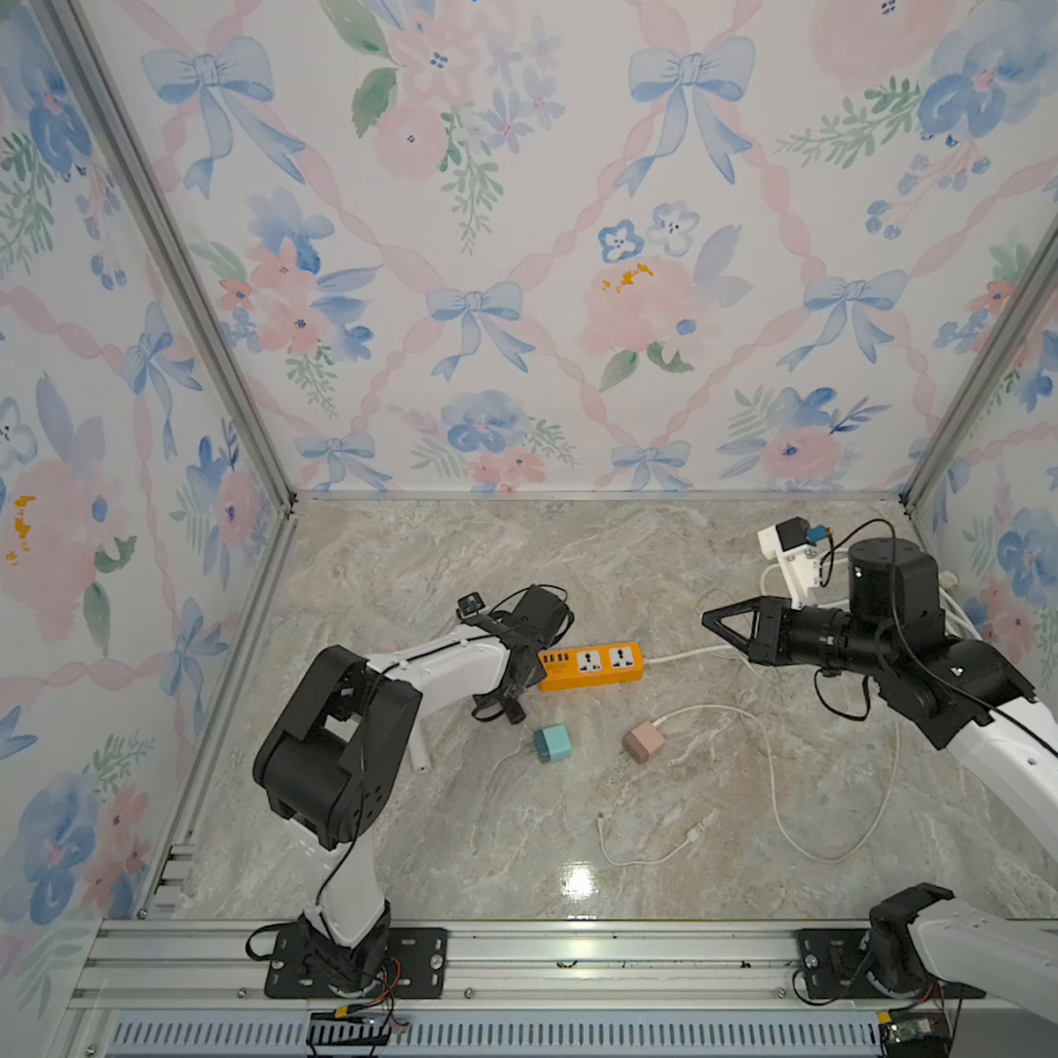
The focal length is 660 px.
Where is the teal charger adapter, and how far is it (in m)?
(553, 742), 0.906 m
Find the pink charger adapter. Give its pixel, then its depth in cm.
(640, 743), 90.3 cm
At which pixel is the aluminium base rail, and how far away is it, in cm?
(239, 989), 73.6 cm
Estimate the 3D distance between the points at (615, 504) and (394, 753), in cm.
80.5
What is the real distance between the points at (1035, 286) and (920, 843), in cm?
77.6
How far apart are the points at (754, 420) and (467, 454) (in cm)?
51.0
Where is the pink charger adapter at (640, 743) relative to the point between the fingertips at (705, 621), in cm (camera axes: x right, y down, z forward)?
-4.9, 18.4, 18.3
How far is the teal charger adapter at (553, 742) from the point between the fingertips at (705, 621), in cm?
31.2
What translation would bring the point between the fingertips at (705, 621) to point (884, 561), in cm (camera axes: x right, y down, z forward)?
11.4, -6.5, -16.6
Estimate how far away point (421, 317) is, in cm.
99.4
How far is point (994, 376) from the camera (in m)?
1.03
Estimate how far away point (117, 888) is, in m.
0.81
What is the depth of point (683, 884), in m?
0.82
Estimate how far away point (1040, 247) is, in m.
0.91
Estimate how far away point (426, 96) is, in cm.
77.8
